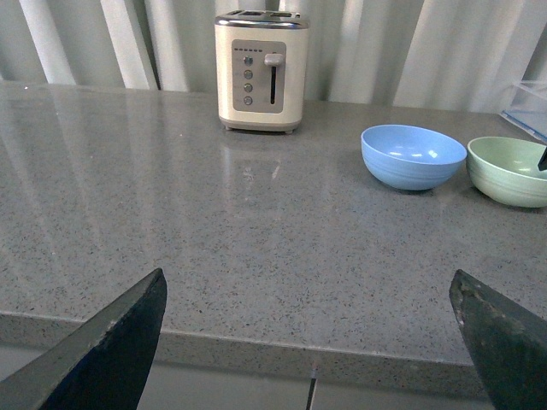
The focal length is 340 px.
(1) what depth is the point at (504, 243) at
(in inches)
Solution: 14.3 in or so.
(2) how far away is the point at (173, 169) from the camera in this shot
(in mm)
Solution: I'd estimate 485 mm.
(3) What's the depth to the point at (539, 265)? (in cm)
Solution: 33.6 cm from the camera.
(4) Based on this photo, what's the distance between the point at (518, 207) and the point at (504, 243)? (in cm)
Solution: They're about 9.7 cm apart.
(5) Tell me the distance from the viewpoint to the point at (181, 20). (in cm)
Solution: It's about 77.0 cm away.
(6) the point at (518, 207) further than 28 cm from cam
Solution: yes
